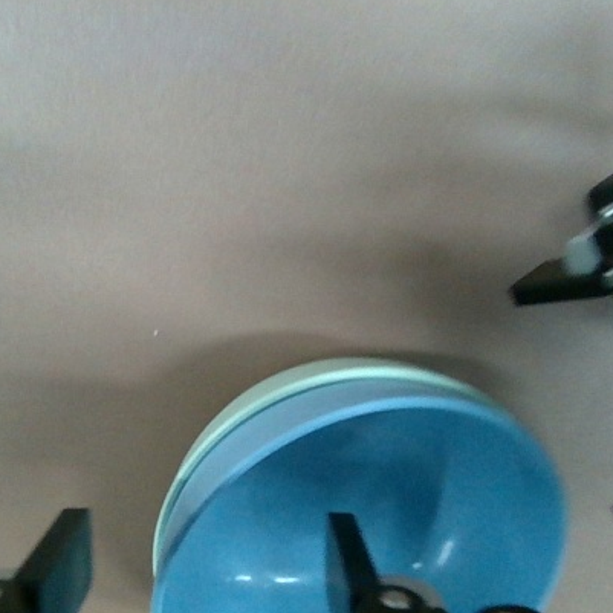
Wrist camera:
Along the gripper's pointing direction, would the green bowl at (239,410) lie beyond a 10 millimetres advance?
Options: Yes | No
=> Yes
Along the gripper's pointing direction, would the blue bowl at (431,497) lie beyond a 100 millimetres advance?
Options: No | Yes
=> No
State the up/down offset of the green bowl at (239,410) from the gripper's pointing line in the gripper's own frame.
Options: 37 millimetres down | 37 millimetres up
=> 37 millimetres up
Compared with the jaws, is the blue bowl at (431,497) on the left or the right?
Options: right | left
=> right
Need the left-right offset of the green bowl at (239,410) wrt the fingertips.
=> 9 millimetres to the right
